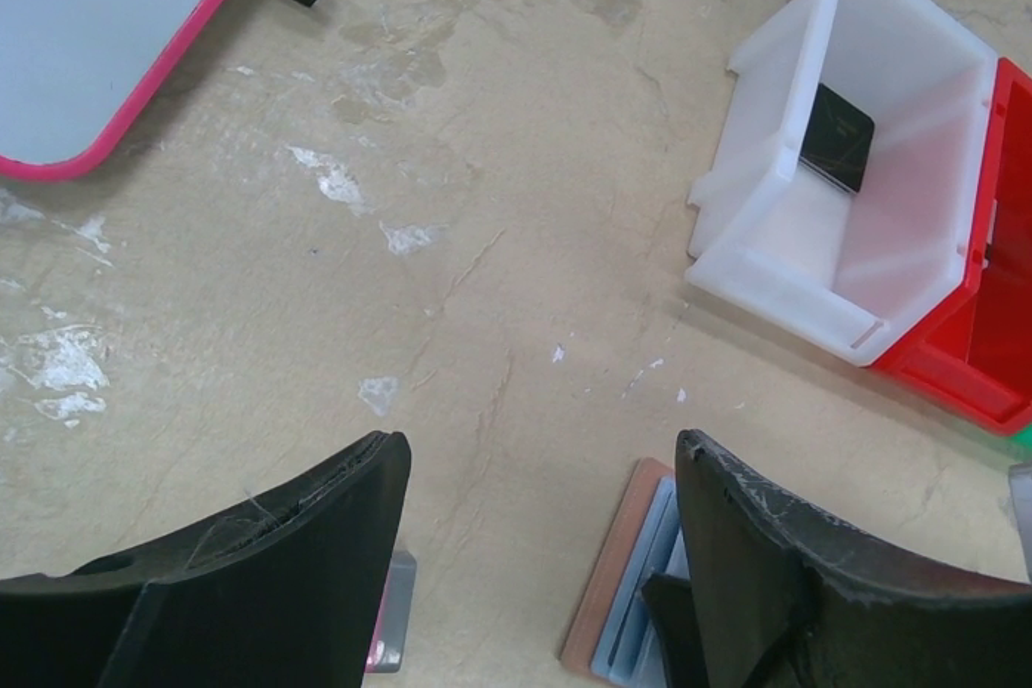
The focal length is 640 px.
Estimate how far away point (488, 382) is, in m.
0.291
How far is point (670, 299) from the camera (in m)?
0.335
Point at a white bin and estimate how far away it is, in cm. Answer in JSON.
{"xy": [837, 262], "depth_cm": 38.1}
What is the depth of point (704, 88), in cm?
36.1
